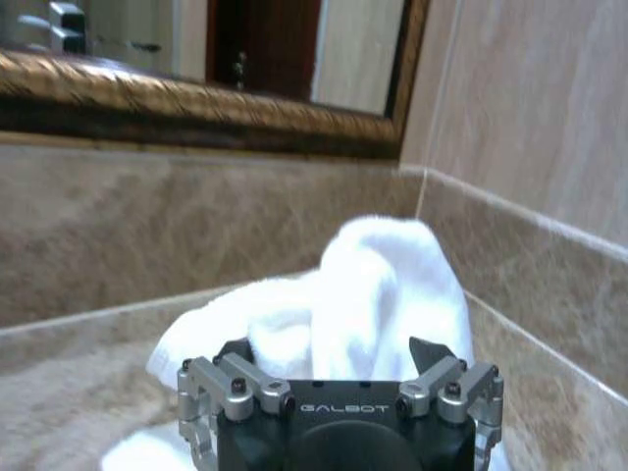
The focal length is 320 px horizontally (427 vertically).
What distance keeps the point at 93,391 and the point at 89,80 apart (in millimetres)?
184

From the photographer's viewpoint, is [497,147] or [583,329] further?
[497,147]

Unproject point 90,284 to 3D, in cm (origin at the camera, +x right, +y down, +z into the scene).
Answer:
(-21.6, 3.3, 30.0)

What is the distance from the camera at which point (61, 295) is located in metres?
0.290

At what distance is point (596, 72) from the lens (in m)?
0.377

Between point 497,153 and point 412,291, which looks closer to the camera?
point 412,291

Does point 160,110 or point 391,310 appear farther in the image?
point 160,110

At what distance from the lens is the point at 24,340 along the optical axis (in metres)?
0.267

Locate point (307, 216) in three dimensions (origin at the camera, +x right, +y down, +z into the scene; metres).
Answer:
(-0.014, -0.021, 0.421)

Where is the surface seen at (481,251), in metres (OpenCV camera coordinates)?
(0.243, 0.016, 0.473)

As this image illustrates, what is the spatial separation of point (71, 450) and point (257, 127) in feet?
0.847

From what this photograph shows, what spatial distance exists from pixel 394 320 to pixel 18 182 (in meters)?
0.305

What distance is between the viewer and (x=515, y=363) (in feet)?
1.235

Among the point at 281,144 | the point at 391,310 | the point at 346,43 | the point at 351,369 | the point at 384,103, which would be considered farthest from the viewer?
the point at 346,43

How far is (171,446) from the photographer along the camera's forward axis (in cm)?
20.1

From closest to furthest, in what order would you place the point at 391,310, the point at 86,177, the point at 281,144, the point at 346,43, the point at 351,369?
the point at 351,369 < the point at 391,310 < the point at 86,177 < the point at 281,144 < the point at 346,43

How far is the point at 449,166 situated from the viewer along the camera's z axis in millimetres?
520

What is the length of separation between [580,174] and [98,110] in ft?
1.720

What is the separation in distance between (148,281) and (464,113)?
47.7 cm

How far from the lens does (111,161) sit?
0.287 meters

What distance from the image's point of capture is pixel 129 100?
27.4cm

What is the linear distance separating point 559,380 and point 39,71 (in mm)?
552

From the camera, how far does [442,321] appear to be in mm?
229
